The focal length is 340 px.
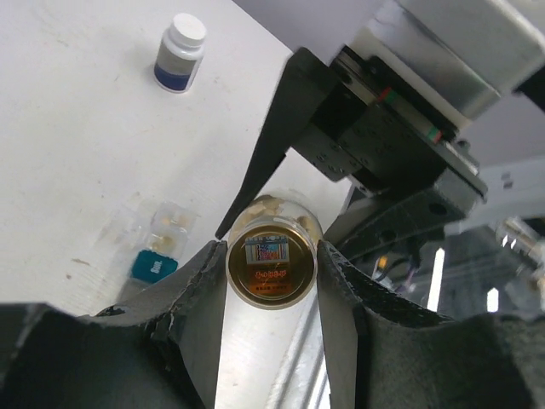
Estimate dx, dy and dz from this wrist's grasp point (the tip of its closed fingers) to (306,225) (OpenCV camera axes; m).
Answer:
(0.016, -0.010, 0.013)

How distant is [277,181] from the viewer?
463 millimetres

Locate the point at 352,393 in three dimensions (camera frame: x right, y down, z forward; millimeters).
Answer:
(19, 45, 80)

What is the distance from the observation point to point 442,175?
0.136 meters

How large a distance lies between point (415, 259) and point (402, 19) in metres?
0.376

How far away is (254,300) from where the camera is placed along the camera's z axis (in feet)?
0.476

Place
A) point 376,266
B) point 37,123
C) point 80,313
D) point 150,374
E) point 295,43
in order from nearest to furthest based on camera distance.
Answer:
point 150,374, point 80,313, point 37,123, point 376,266, point 295,43

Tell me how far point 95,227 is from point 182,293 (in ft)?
0.939

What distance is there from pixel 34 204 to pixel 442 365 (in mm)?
364

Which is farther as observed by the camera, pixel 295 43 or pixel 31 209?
pixel 295 43

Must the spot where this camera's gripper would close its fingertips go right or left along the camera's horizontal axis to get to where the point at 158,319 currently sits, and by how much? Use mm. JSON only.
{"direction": "left", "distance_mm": 22}

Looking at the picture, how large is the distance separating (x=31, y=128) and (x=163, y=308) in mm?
357

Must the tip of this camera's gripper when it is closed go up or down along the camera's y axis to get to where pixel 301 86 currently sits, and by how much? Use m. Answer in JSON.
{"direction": "up", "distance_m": 0.068}

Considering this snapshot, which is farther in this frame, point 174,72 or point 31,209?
point 174,72

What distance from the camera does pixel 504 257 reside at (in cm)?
67.6

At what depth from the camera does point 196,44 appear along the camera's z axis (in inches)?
14.95

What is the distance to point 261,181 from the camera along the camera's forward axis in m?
0.178

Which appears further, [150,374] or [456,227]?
[456,227]

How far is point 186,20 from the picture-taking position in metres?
0.376

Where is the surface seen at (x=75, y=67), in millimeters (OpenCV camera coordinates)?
(-229, -163, 383)

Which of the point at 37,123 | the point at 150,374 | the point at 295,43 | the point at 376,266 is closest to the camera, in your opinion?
the point at 150,374

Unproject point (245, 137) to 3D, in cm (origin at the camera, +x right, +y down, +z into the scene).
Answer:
(-3.8, -9.8, 46.5)

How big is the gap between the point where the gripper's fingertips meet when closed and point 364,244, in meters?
0.055

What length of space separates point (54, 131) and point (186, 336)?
0.354m

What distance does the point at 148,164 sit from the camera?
0.381 m

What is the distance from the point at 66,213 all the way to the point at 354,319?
0.328 metres

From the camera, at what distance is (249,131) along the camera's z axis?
47.3 cm
